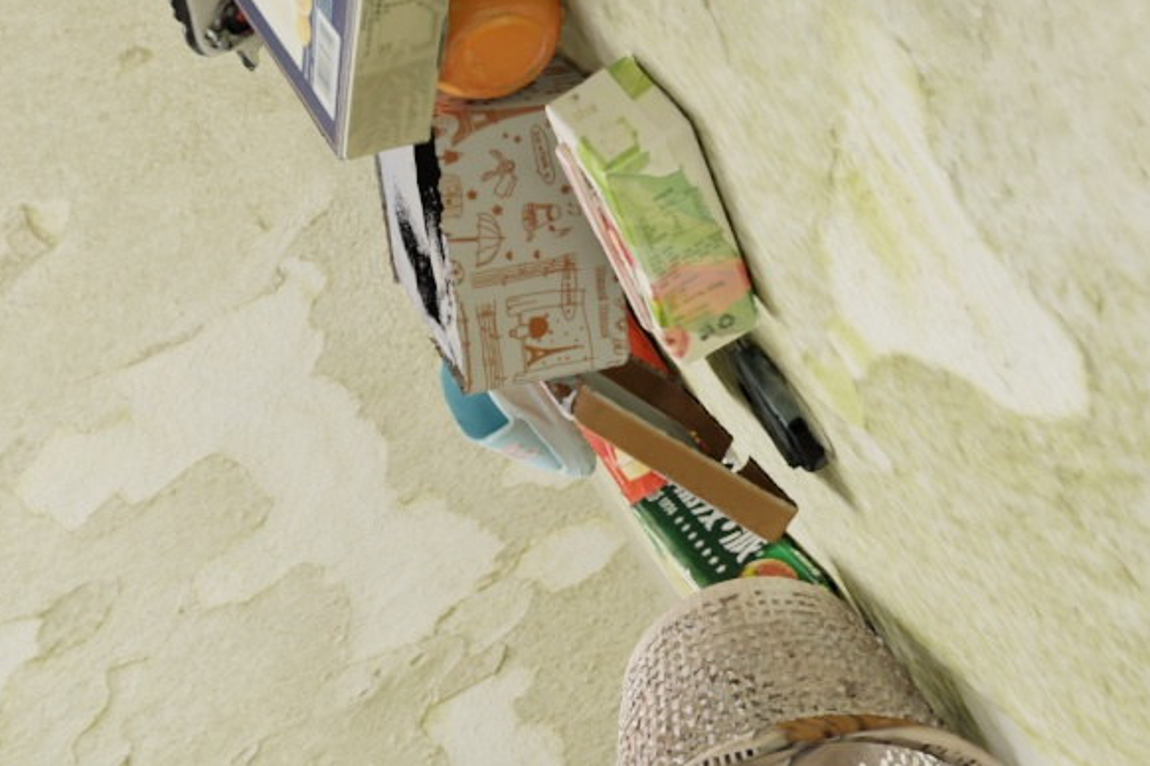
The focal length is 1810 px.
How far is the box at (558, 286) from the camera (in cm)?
85.8
